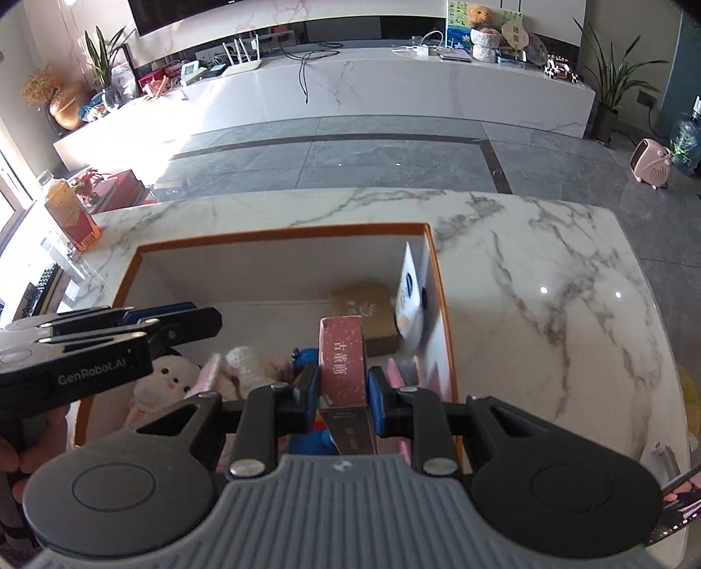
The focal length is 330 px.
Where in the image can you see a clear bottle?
[70, 215]

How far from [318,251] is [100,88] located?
2.242 metres

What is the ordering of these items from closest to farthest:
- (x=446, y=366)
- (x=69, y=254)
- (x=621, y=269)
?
(x=446, y=366)
(x=621, y=269)
(x=69, y=254)

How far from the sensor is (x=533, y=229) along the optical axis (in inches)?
16.07

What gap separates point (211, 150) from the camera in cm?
140.7

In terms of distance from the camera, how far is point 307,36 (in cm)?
131.6

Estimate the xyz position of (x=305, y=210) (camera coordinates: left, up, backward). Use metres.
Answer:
(0.059, 0.121, -0.461)

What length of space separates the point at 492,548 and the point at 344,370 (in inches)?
3.91

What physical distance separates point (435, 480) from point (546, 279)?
1.285 ft

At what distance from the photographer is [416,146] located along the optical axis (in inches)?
48.68

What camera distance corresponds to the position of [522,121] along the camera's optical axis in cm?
129.6

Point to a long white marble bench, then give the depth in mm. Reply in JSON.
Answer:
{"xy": [394, 92], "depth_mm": 1307}

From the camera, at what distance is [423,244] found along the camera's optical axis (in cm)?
28.2

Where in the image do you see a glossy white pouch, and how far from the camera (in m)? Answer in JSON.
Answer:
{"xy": [410, 298], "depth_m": 0.253}

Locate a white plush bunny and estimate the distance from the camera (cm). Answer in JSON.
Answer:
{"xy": [169, 379], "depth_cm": 25.9}

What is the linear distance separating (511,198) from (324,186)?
2.624ft

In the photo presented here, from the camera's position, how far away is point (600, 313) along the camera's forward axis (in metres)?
0.324

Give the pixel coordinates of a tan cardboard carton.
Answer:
(366,309)

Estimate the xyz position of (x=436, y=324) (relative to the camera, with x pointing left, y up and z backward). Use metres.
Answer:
(-0.068, -0.023, -0.239)

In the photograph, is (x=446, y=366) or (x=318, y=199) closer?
(x=446, y=366)

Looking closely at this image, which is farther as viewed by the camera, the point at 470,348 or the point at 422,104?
the point at 422,104

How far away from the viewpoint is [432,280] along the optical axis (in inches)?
10.03

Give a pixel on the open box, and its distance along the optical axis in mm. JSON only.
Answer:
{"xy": [281, 233], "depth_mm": 280}
